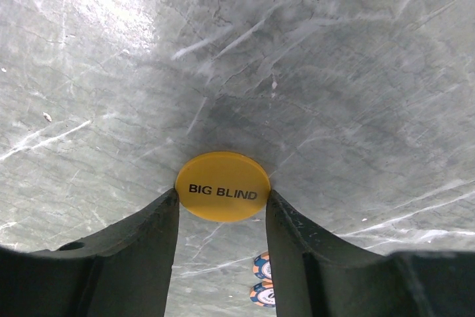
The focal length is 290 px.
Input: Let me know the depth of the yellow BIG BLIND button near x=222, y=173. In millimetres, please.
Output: approx. 137 millimetres
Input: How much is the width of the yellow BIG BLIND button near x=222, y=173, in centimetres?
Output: approx. 4.7 centimetres
